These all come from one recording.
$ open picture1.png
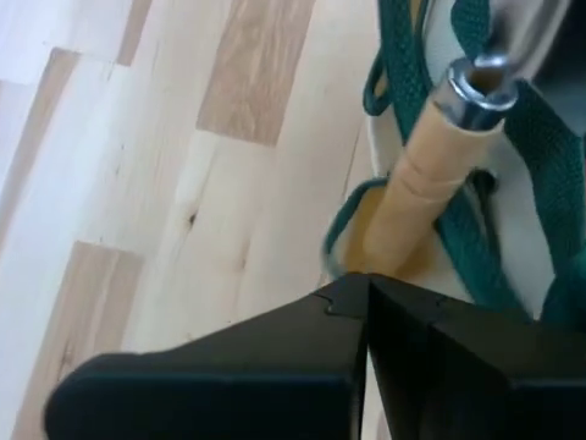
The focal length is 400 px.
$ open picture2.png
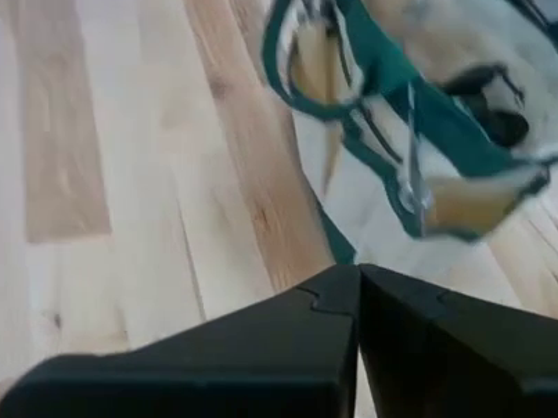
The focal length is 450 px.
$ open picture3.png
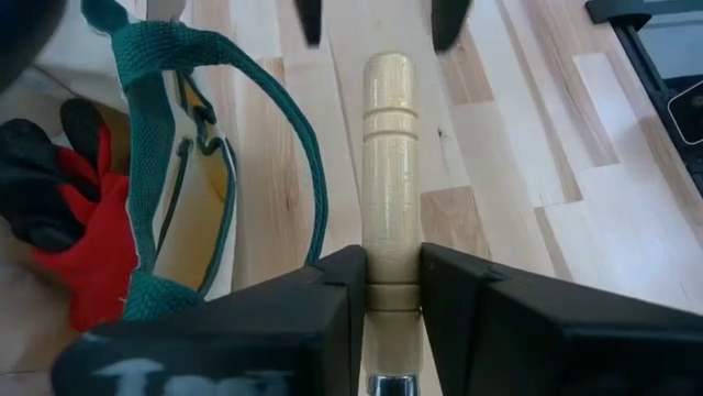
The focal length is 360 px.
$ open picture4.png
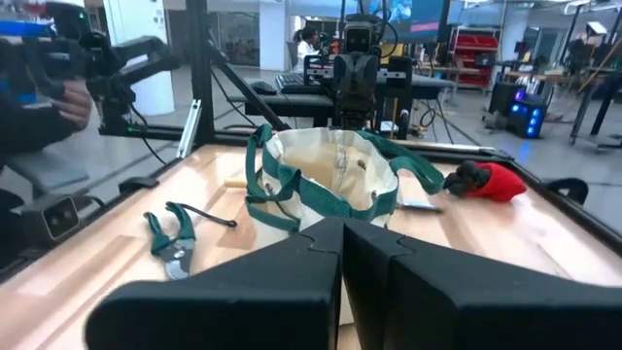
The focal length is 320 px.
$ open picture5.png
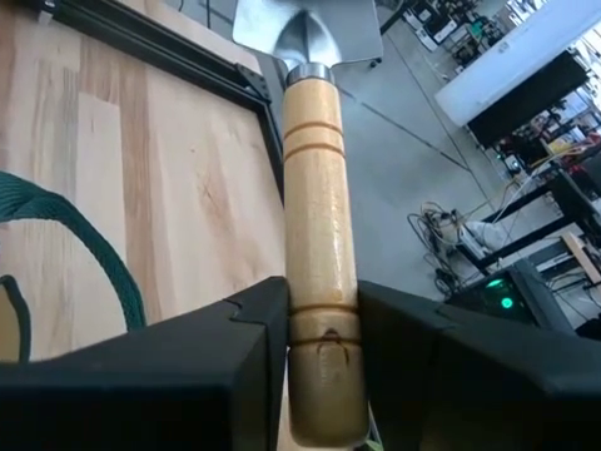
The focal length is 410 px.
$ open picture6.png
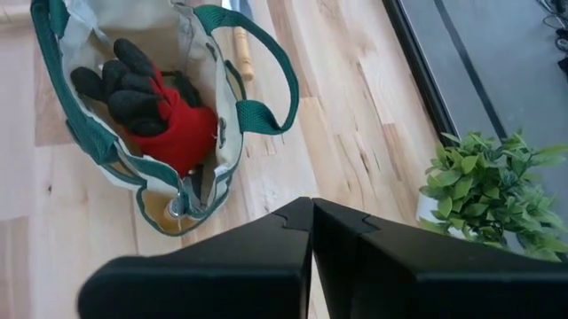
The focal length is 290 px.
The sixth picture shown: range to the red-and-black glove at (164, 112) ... 25.8 cm.
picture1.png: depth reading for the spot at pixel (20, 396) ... 21.0 cm.
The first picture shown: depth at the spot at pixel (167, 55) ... 23.3 cm.
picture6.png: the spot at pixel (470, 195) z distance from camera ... 31.2 cm.
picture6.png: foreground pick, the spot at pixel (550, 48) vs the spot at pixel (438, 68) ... The spot at pixel (438, 68).
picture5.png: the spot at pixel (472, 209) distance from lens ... 434.3 cm.
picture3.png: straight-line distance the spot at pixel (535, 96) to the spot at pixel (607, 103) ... 6.6 cm.
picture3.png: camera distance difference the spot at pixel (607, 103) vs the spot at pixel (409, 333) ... 22.1 cm.
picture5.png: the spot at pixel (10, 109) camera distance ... 35.1 cm.
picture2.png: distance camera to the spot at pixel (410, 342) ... 7.0 cm.
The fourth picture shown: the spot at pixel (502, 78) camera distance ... 441.9 cm.
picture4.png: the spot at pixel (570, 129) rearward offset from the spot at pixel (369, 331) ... 410.8 cm.
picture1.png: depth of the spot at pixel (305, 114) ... 22.7 cm.
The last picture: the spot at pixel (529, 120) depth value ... 190.0 cm.
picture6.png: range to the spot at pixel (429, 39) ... 190.3 cm.
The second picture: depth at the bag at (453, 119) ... 19.4 cm.
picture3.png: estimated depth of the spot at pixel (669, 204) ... 28.4 cm.
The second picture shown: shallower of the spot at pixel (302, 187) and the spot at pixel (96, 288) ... The spot at pixel (96, 288).
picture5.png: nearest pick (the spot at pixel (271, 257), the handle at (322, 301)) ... The handle at (322, 301).
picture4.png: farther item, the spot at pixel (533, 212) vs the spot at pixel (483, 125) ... The spot at pixel (483, 125).
